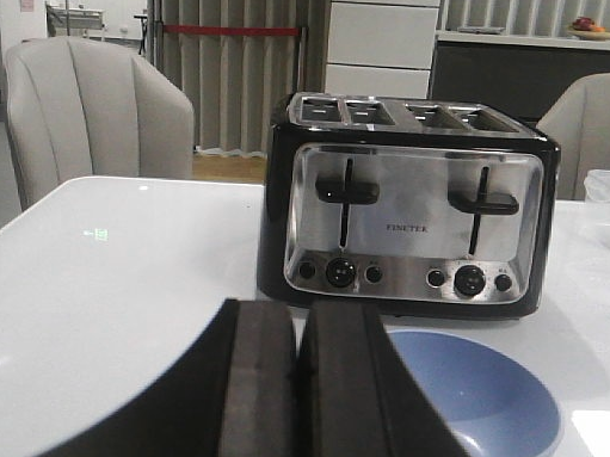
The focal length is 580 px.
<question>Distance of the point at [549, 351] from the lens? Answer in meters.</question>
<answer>0.514</answer>
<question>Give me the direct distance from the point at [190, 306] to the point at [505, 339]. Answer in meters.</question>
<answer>0.287</answer>
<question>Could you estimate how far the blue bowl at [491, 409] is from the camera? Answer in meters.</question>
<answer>0.393</answer>
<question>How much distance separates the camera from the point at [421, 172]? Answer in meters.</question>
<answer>0.494</answer>
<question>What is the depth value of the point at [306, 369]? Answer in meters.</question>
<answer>0.097</answer>
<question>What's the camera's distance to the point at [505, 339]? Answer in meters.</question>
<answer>0.529</answer>
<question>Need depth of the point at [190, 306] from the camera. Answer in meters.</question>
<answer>0.548</answer>
